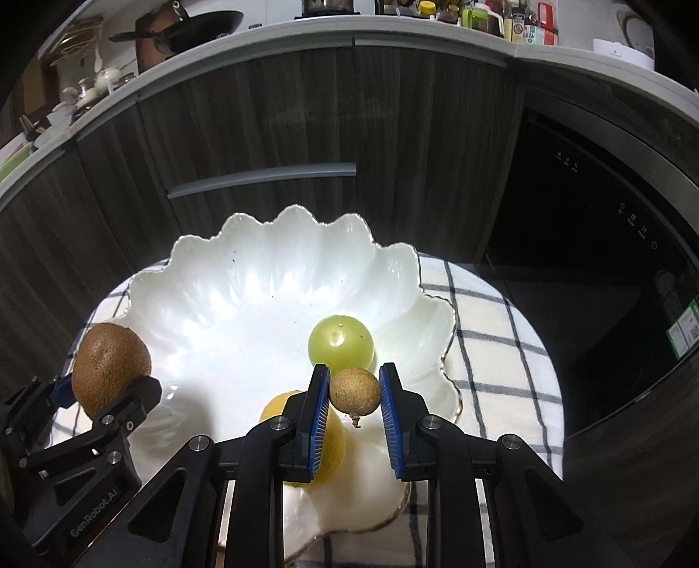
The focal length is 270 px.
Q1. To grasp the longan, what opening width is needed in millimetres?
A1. Something like 21 mm.

